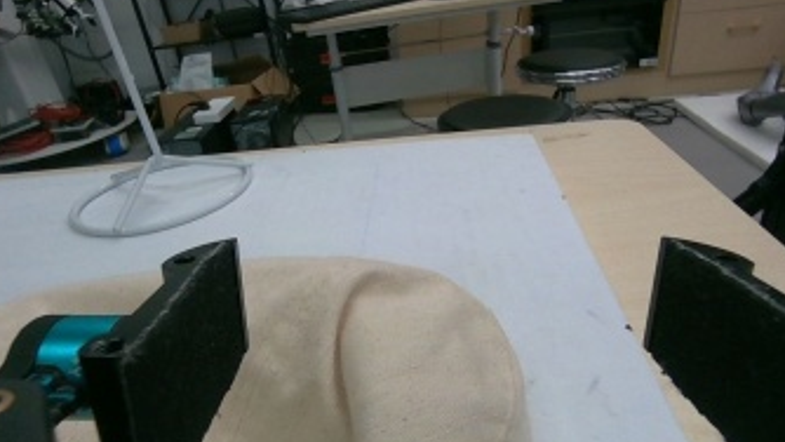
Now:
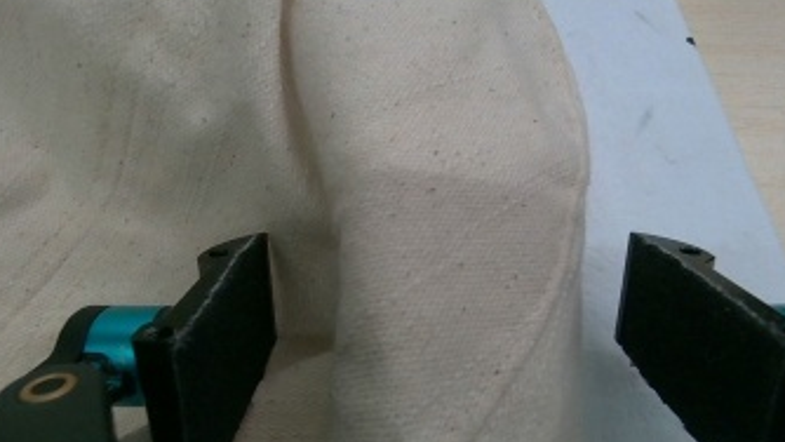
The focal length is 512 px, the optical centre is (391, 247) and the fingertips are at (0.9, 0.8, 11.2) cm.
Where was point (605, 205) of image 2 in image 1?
out of view
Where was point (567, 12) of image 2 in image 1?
[537, 315]
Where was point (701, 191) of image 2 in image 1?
[637, 435]
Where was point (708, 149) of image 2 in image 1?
[642, 403]
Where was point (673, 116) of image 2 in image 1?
[614, 382]
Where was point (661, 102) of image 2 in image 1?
[605, 372]
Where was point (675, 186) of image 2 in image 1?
[617, 432]
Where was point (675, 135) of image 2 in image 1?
[616, 395]
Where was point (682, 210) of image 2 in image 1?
out of view
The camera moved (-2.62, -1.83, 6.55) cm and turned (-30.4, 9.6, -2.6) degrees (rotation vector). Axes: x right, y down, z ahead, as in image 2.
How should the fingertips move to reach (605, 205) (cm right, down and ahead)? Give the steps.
Same point in image 1: out of view, so can't triangulate
Estimated depth ≈ 12.5 cm
Right of the camera = (x − centre x) × depth / focal length = (605 − 391) × 12.5 / 512 = 5.2 cm
Down from the camera = (y − centre y) × depth / focal length = (205 − 247) × 12.5 / 512 = -1.0 cm
From the fingertips = (right, down, depth) − fingertips = (5.2, -1.0, 12.5) − (0.9, 0.8, 11.2) = (4.3, -1.8, 1.3) cm
Would the fingertips close on that exact spot? no
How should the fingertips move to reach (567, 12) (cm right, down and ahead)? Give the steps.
Same point in image 1: (537, 315)
Lens distortion: small
Without the rotation = (537, 315) rotated by (30.4, -9.6, 2.6) degrees = (456, 38)
Disparity in x = 456 − 567 = -111 px
Pixels from centre = 456 − 391 = 65 px
Depth = (focal length × move right − pixels from centre × move ahead) / disparity = (512 × (-2.62) − 65 × 6.55) / (-111) = (-1341.44 − 425.75) / (-111) = -1767.19 / (-111) = 15.9 cm
Right of the camera = (x − centre x) × depth / focal length = (567 − 391) × 15.9 / 512 = 5.5 cm
Down from the camera = (y − centre y) × depth / focal length = (12 − 247) × 15.9 / 512 = -7.3 cm
From the fingertips = (right, down, depth) − fingertips = (5.5, -7.3, 15.9) − (0.9, 0.8, 11.2) = (4.6, -8.1, 4.7) cm
Would the fingertips close on that exact spot? no
